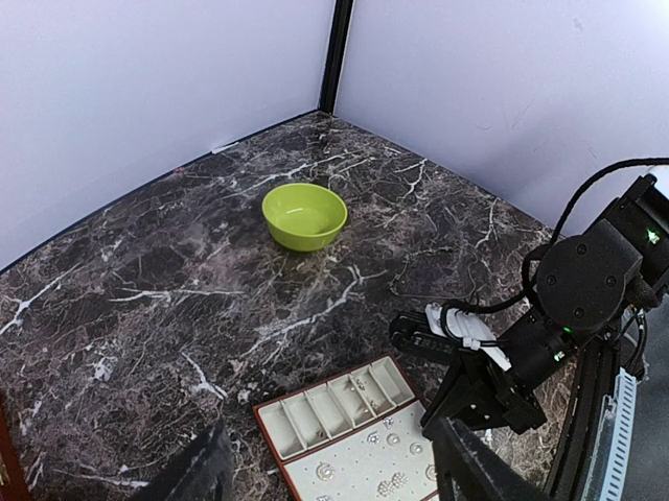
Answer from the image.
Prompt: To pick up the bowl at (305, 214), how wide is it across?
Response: 110 mm

